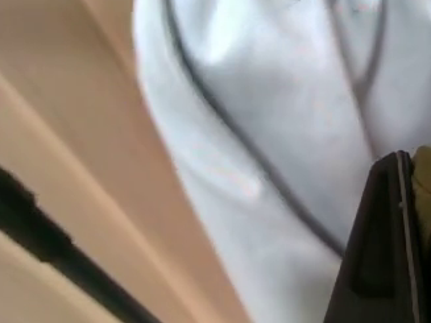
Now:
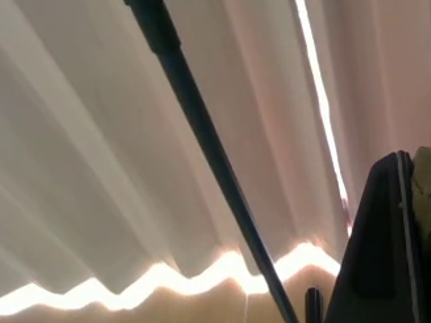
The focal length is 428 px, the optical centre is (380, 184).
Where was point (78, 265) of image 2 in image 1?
out of view
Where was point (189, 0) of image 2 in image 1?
[110, 127]
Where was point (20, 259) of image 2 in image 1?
out of view
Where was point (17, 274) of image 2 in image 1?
out of view
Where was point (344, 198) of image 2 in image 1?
hidden
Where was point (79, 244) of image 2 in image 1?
out of view
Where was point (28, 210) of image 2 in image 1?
out of view
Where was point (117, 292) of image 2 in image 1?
out of view
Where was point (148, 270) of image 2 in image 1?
out of view
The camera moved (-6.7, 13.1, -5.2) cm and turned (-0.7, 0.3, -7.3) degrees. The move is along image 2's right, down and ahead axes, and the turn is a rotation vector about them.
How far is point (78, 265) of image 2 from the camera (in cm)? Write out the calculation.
In image 1: out of view, so can't triangulate
Depth ≈ 93.1 cm
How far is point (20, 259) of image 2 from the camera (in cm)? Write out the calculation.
In image 1: out of view, so can't triangulate
Depth ≈ 89.8 cm
